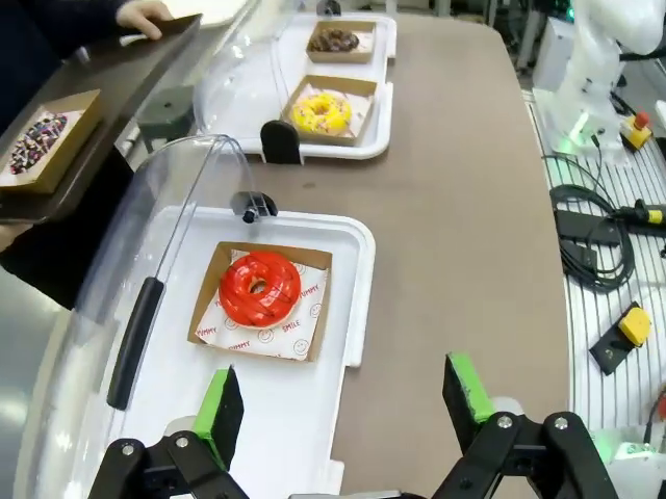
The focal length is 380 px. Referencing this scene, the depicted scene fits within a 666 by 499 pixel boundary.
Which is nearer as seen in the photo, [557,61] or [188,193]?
[188,193]

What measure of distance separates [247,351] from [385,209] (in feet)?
0.839

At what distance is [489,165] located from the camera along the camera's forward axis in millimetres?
527

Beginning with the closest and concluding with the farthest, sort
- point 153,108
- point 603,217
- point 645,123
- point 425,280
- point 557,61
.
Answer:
1. point 425,280
2. point 603,217
3. point 645,123
4. point 153,108
5. point 557,61

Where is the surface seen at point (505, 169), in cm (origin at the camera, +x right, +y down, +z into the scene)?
(26.2, -12.9, 52.2)

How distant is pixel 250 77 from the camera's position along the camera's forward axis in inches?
17.73

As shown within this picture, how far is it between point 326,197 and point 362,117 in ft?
0.529

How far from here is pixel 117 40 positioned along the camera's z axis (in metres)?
0.478

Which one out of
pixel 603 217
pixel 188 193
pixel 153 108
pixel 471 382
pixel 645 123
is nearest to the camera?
pixel 471 382

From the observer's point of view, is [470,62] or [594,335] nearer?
[594,335]

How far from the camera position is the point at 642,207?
600 mm

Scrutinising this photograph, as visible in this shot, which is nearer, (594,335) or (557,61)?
(594,335)

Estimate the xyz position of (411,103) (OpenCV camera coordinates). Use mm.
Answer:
(136, -261, 603)

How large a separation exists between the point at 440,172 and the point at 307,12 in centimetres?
55.2

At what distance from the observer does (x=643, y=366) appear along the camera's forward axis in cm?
48.0

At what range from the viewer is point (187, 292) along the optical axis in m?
0.447

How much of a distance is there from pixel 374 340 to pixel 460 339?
0.099 m

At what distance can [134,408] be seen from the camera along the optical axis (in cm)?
37.7

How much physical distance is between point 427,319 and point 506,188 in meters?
0.240

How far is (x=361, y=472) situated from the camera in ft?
1.110

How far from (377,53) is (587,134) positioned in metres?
0.506

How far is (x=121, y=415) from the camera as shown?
1.224 feet

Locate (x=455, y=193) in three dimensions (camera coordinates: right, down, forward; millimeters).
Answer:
(171, -85, 503)
